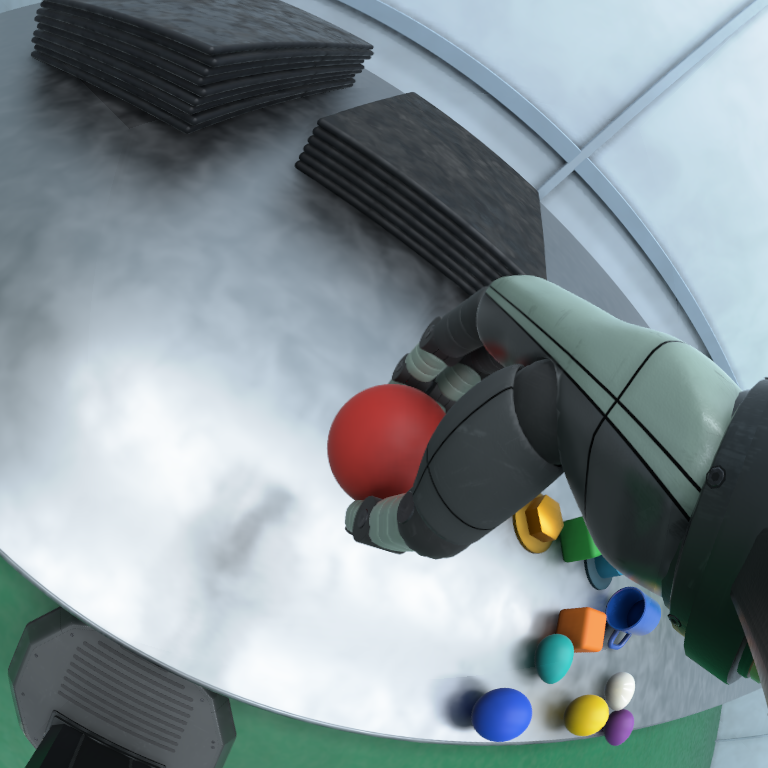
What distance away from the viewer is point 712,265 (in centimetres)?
120.8

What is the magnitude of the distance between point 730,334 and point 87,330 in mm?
2379

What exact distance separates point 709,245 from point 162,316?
6.365 ft

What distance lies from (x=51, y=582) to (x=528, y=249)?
0.811 metres

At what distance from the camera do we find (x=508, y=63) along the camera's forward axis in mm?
989

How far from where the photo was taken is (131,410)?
0.925 feet

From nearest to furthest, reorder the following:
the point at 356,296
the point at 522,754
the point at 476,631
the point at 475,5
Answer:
the point at 476,631
the point at 356,296
the point at 475,5
the point at 522,754

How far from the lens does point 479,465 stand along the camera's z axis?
0.306 ft

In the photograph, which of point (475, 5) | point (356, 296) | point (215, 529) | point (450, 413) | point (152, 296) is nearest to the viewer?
point (450, 413)

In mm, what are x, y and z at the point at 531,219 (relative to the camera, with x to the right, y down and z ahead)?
(335, -374, 759)

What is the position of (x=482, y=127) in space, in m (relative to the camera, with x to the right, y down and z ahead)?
(0.389, -1.014, 1.220)

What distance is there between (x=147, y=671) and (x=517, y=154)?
6.550 feet

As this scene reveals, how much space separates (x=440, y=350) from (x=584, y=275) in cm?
124.2

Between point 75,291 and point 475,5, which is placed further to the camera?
point 475,5

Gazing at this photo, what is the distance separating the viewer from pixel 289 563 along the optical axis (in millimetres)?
301

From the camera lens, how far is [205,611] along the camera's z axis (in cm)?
24.4

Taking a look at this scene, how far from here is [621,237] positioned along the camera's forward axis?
52.47 inches

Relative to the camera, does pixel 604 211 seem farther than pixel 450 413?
Yes

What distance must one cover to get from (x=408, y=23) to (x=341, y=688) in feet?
5.758

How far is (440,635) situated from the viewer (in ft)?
1.109

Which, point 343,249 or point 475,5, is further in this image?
point 475,5

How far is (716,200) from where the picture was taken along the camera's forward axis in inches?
39.71

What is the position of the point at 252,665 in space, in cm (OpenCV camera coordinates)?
(-10.9, 23.4, 24.0)
